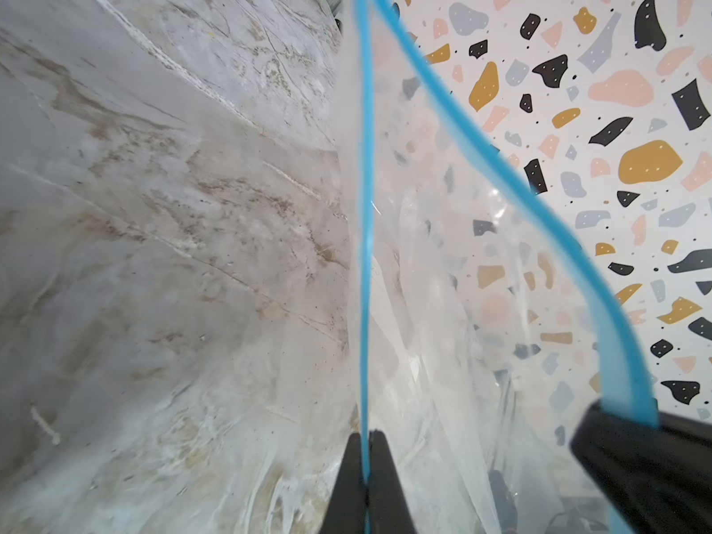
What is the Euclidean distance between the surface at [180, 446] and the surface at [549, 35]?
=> 24.2 in
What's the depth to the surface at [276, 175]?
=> 11.3 in
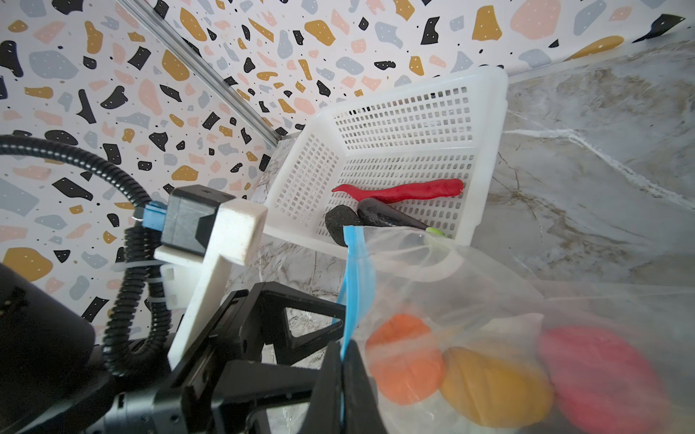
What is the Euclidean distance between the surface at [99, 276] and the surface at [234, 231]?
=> 25.3 in
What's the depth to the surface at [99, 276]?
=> 21.0 in
